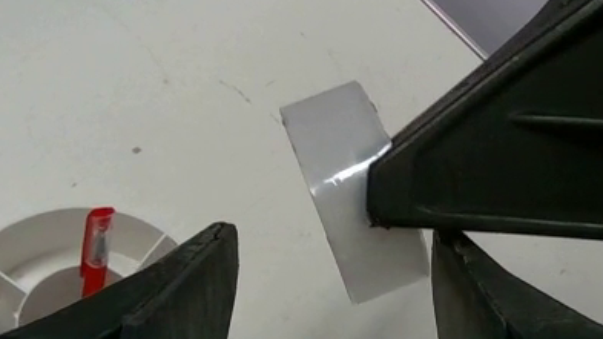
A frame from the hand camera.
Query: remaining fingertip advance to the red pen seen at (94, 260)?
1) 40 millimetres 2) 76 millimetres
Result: 2
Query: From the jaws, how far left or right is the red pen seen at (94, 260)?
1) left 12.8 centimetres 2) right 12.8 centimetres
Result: 1
